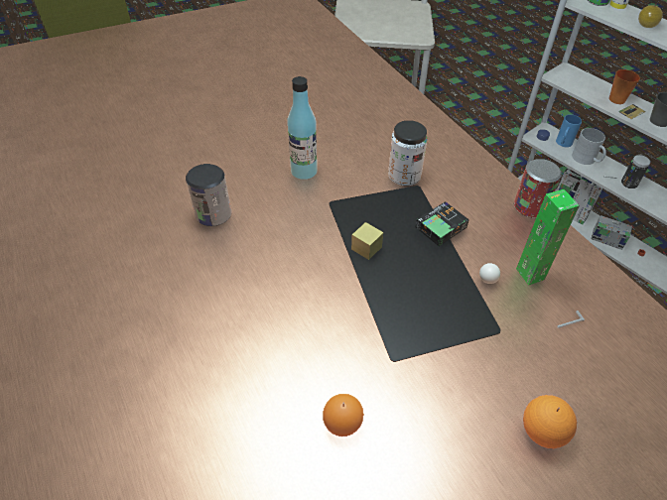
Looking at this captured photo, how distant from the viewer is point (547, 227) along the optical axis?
3.069 feet

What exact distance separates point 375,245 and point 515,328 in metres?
0.308

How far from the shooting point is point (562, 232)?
3.087ft

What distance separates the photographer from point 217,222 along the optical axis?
1.134 metres

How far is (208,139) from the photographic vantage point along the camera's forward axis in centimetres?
133.4

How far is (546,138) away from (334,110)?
111.4 cm

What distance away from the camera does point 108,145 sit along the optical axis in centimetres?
131.4

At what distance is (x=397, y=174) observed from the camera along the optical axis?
1.205m

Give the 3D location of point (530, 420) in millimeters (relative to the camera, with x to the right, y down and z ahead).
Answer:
(298, 258, 805)

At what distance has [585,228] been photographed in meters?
2.198

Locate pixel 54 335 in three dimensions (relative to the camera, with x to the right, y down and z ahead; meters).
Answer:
(-0.473, 0.146, 0.971)

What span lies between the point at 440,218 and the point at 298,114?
14.23 inches

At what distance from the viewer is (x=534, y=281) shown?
103.7 cm

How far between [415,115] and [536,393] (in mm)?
798

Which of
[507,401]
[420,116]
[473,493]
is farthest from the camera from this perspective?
[420,116]

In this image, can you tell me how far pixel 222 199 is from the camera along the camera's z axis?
110.4 cm

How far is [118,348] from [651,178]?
2413mm

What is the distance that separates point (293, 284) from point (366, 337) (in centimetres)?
18.1

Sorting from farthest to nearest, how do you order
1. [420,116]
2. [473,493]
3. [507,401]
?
[420,116] → [507,401] → [473,493]

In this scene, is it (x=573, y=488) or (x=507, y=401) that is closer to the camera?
(x=573, y=488)

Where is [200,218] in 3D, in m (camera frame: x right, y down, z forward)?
(-0.266, -0.063, 1.128)

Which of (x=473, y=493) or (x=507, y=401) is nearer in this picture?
(x=473, y=493)
